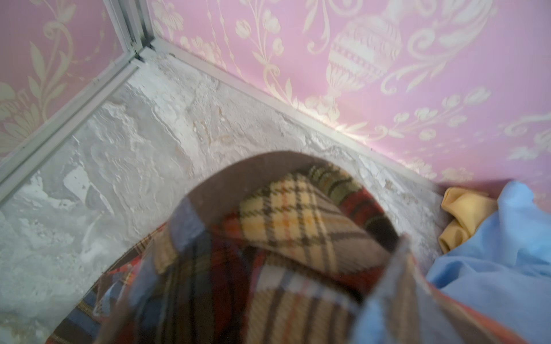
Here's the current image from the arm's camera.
what is distance of the spot at pixel [134, 218] to the camera
No need to be exact.
About 20 centimetres.
Along the viewing direction, how far away is the spot at pixel [52, 162]? No need to be exact.
About 20 centimetres.
Depth of the spot at pixel [354, 13] from the viewer? No need to be exact.
About 22 centimetres.
The spot at pixel [205, 81] is it farther from camera than the spot at pixel [399, 158]? Reply YES or NO.
NO.
the depth at the spot at pixel [46, 156]? No need to be exact.
About 20 centimetres.
Is the spot at pixel [233, 15] less than 10 centimetres from the camera? Reply YES or NO.
NO.
